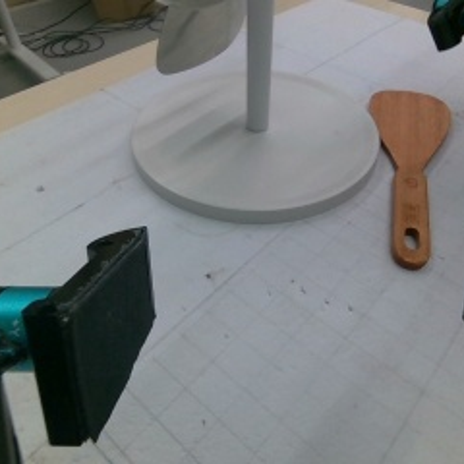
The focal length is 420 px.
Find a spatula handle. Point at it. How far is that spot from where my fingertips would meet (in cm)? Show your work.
Where the fingertips would meet: pixel (304, 259), depth ~ 11.4 cm
Spatula handle: pixel (408, 232), depth ~ 29.0 cm
Ahead = object depth - fingertip depth = 29.0 - 11.4 = 17.6 cm
Right of the fingertips ~ 8.7 cm
Down from the fingertips ~ -0.7 cm
Straight-line distance = sqrt(ahead**2 + right**2 + down**2) = sqrt(17.6**2 + 8.7**2 + (-0.7)**2) = 19.6 cm
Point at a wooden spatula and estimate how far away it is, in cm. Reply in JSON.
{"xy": [412, 116], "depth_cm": 38.5}
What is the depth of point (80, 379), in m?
0.067
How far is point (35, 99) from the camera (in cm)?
40.5
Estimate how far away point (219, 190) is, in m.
0.304
